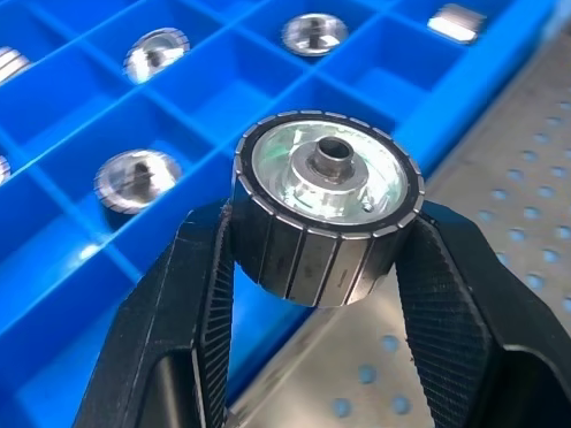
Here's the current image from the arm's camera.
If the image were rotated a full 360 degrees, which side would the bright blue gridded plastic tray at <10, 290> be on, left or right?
Left.
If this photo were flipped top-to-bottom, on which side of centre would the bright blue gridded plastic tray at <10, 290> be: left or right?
Left.
